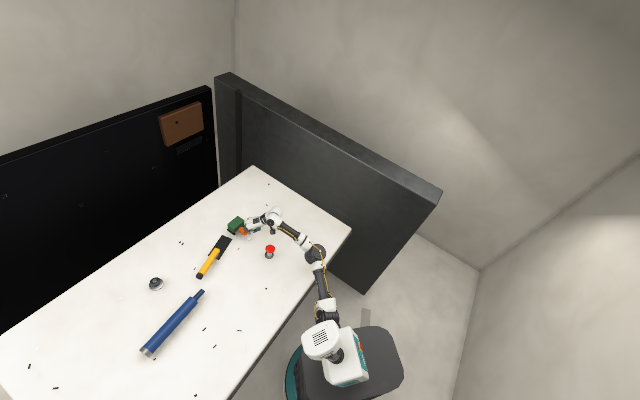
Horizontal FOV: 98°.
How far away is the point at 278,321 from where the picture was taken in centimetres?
141.1

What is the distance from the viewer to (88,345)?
1182 millimetres

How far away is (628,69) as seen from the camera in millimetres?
1584

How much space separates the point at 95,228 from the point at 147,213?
1.023 ft

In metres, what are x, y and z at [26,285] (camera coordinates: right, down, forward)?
(-1.493, 0.435, 1.417)

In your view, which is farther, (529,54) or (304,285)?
(529,54)

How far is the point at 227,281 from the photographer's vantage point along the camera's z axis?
1489 mm

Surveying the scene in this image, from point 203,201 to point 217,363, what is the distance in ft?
3.141

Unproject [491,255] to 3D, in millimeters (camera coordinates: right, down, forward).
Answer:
(1678, 543, 2726)

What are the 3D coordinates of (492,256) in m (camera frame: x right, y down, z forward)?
(1.688, 0.553, 2.726)

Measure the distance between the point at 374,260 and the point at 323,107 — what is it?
5.290 feet

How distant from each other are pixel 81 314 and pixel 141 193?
730 millimetres

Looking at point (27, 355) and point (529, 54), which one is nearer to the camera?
point (27, 355)

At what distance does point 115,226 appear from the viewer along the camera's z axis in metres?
1.692

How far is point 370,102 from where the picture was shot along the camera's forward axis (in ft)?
8.276

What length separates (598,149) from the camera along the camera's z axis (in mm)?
1849

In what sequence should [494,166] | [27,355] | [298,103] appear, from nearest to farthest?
[27,355]
[494,166]
[298,103]

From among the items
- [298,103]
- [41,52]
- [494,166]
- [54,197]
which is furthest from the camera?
[298,103]

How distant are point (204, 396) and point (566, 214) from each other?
260.8 centimetres

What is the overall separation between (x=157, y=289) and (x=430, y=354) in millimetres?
2063

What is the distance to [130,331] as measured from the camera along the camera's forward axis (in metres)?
1.247

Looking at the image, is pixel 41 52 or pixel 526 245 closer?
pixel 41 52

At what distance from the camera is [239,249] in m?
1.629
